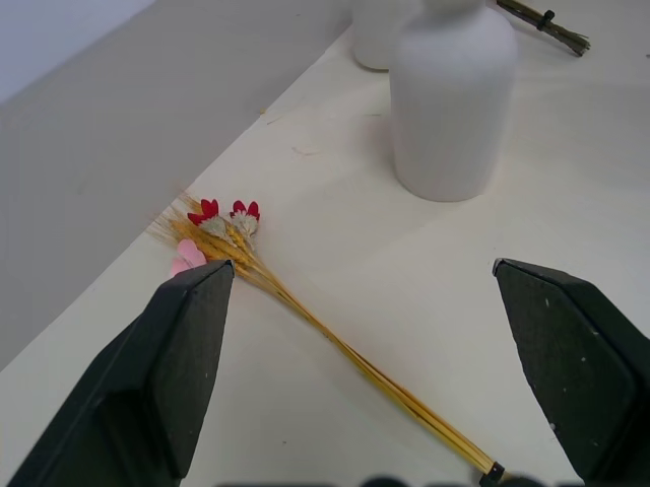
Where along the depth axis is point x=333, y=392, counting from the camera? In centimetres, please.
22.9 cm
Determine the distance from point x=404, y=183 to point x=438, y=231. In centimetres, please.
4.8 cm
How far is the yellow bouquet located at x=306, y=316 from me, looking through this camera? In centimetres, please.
25.7 cm
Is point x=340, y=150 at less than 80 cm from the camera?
yes
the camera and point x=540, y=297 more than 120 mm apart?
no
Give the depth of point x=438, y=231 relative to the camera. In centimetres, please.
28.3 cm
